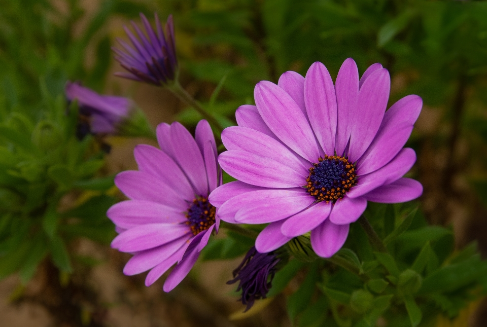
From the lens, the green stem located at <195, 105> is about 0.221 metres away.
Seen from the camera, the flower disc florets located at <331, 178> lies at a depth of 0.186 metres.
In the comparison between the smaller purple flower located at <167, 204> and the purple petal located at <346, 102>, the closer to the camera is the purple petal.
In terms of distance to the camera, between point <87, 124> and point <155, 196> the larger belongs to point <87, 124>.
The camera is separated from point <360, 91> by 0.179 metres.
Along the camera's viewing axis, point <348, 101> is 0.184 metres out.
